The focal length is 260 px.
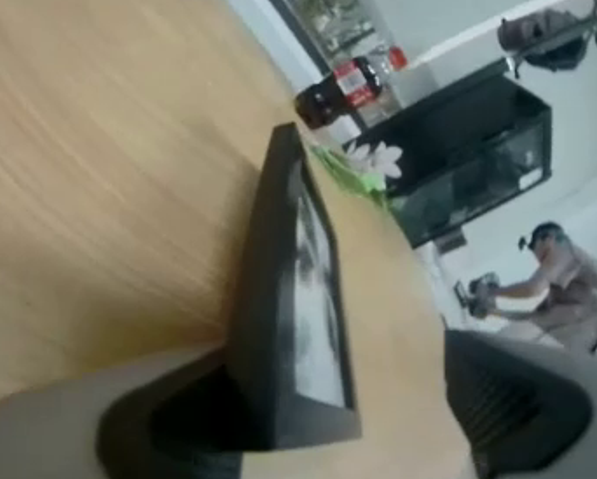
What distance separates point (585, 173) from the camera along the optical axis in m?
1.297

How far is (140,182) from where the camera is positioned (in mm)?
108

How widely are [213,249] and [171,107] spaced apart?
8.7 cm

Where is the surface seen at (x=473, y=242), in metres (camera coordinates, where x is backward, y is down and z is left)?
(-1.911, 0.054, -1.464)

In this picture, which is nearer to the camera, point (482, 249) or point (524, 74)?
point (524, 74)

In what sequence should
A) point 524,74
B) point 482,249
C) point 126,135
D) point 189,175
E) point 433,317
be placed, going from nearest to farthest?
point 126,135, point 189,175, point 433,317, point 524,74, point 482,249

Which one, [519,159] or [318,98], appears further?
[519,159]

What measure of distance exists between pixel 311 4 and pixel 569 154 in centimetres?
195.8

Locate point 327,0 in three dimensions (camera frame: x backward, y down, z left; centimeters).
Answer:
(-87.7, -104.2, -8.5)

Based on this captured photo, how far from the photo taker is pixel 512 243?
171.9 centimetres

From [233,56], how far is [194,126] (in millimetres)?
141

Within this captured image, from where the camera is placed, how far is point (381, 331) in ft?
0.830

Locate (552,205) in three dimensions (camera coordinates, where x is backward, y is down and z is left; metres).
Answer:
(-1.569, -0.228, -2.104)

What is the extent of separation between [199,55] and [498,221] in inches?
89.17

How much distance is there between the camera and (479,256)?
1878 millimetres

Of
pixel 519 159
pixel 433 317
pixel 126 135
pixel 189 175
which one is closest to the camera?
pixel 126 135

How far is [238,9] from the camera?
2.224 feet

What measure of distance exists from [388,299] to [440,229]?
29.17 inches

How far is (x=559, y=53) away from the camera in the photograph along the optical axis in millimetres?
428

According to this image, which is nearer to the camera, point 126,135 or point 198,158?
point 126,135

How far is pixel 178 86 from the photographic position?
0.490 feet

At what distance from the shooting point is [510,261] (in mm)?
1733

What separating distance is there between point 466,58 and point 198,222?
1.354m
